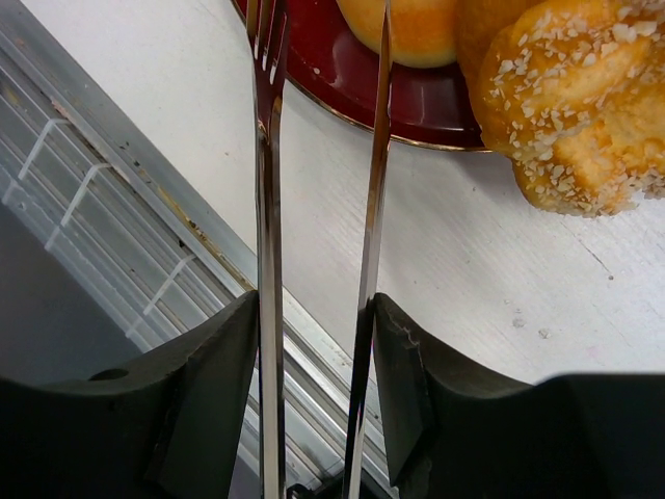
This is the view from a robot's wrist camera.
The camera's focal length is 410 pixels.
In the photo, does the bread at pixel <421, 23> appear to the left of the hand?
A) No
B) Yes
A
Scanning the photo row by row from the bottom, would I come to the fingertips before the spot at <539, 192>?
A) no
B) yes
B
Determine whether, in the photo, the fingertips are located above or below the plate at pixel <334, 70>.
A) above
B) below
B
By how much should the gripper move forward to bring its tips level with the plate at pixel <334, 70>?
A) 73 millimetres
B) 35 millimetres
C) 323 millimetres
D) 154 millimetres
D
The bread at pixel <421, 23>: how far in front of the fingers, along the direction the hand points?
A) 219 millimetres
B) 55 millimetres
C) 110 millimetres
C
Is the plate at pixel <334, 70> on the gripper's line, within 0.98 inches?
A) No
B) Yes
B
